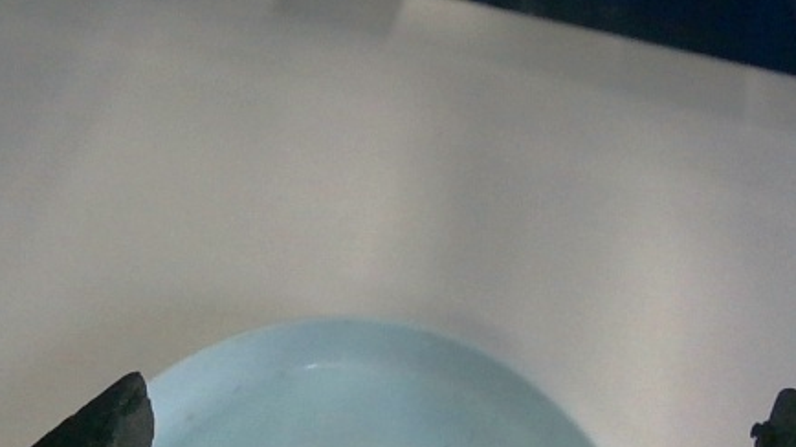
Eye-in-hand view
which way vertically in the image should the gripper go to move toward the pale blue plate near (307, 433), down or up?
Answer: down
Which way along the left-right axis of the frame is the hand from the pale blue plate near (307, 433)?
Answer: right
